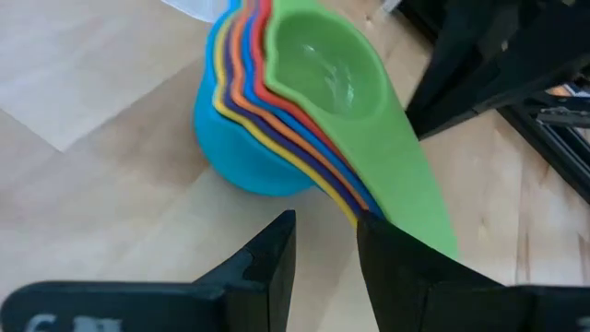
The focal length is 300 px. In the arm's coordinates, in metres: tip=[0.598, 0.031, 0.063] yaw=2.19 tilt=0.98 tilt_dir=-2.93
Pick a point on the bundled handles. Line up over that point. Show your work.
Bundled handles: pixel (355, 199)
Where the gripper would land: (266, 252)
Offset right in the image ≈ 0.010 m
Offset up in the image ≈ 0.009 m
Image right, in the arm's axes = (cos(yaw), sin(yaw)) = (cos(2.19), sin(2.19)) = (-0.580, 0.814)
Image up, in the arm's axes = (-sin(yaw), cos(yaw)) = (-0.814, -0.580)
Move = offset right * image right + offset up * image up = 0.010 * (-0.580, 0.814) + 0.009 * (-0.814, -0.580) = (-0.013, 0.003) m
Target = tip + move = (0.598, 0.031) + (-0.013, 0.003) = (0.585, 0.034) m
Length of the move = sqrt((-0.013)^2 + 0.003^2) = 0.013 m
Lined up to begin with (within 0.02 m)? 0.013 < 0.02, so yes
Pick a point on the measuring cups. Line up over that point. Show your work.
Measuring cups: pixel (276, 138)
Where the gripper would land: (266, 252)
Offset right in the image ≈ -0.025 m (measured in the arm's xy plane; from this camera angle, the point appears right of the landing spot)
Offset up in the image ≈ 0.023 m
Image right, in the arm's axes = (cos(yaw), sin(yaw)) = (cos(2.19), sin(2.19)) = (-0.580, 0.814)
Image up, in the arm's axes = (-sin(yaw), cos(yaw)) = (-0.814, -0.580)
Move = offset right * image right + offset up * image up = -0.025 * (-0.580, 0.814) + 0.023 * (-0.814, -0.580) = (-0.004, -0.034) m
Target = tip + move = (0.598, 0.031) + (-0.004, -0.034) = (0.594, -0.003) m
Length of the move = sqrt((-0.004)^2 + (-0.034)^2) = 0.034 m
Lined up to begin with (within 0.02 m)? 0.034 >= 0.02, so no
